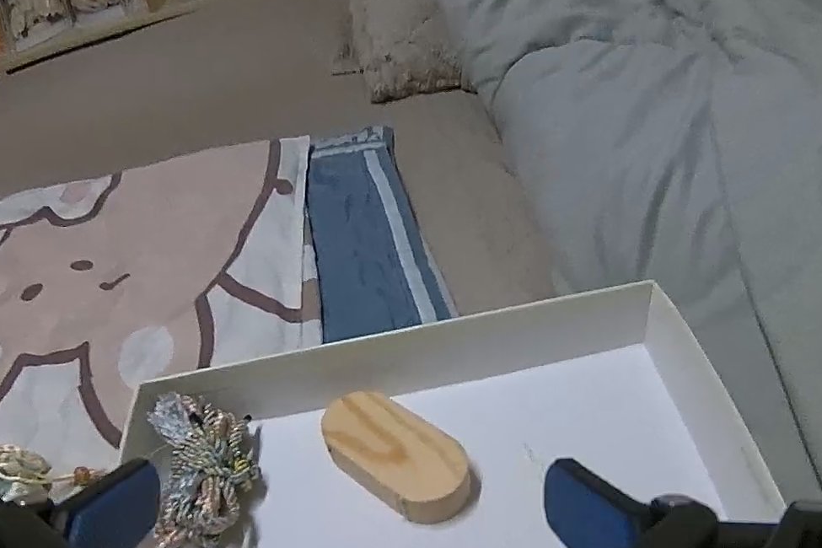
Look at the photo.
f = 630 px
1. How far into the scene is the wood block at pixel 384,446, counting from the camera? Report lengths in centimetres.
32.2 centimetres
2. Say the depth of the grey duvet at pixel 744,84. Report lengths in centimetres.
34.3 centimetres
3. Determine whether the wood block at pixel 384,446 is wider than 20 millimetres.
Yes
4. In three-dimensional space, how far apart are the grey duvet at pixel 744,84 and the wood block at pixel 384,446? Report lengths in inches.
13.1 inches
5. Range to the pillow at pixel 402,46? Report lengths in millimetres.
681 millimetres
